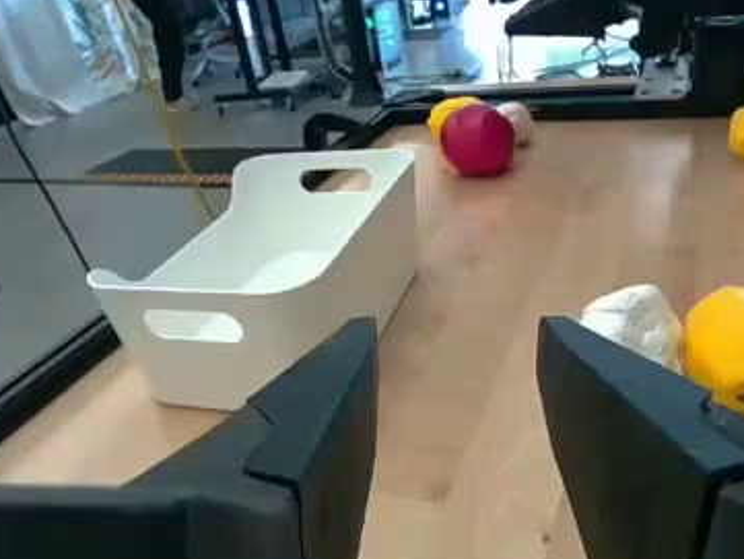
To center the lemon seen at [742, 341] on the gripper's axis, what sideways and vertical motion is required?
It's 13.9 centimetres right and 8.6 centimetres down.

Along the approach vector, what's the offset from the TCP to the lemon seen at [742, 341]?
16.4 centimetres.

